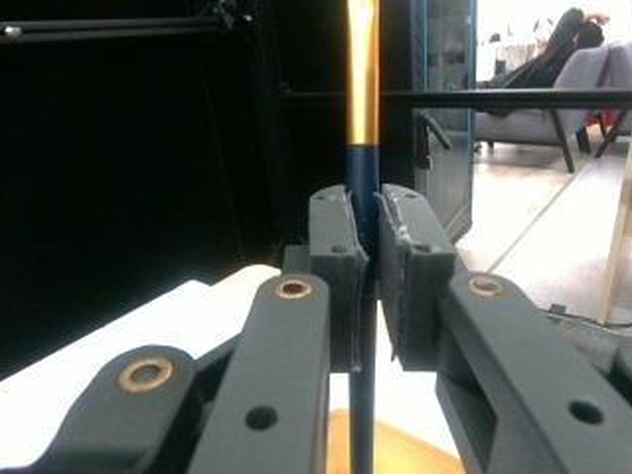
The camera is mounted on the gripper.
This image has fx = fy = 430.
Can you tell how far point [417, 334] is from the camera in meters? Just the number.
Answer: 0.08
Can you tell how far the dark barrel seen at [362, 212] is from the camera in meters? Just the number.
Answer: 0.11
Can you tell how far point [627, 123] is from the camera in meters? Just the number.
Answer: 3.23
Can you tell how far point [583, 178] is from the camera in meters? Just the number.
Answer: 2.73
Can you tell how far point [631, 228] is from the camera in meters? Just the number.
Answer: 1.25
Can you tell how far point [441, 453] is from the camera in meters? Just the number.
Answer: 0.17
What's the straight distance from point [627, 123] over to the dark barrel seen at [362, 212] in meters? Just the number.
Answer: 4.04
